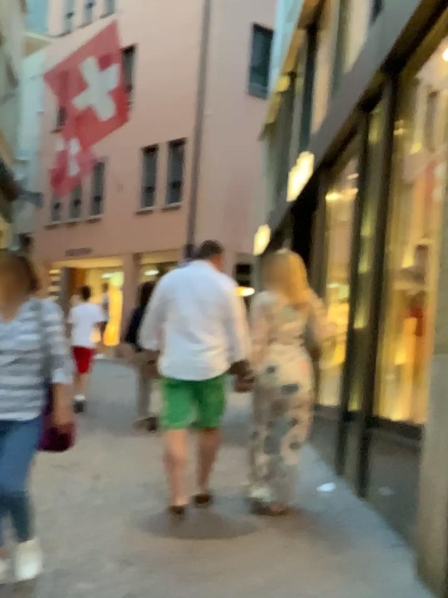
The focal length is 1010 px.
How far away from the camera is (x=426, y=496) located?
482cm

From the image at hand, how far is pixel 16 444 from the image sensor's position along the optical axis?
176 inches

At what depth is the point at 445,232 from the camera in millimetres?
4794

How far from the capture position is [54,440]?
179 inches

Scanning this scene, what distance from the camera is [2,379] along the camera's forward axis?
4494 millimetres

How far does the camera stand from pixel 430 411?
4829mm
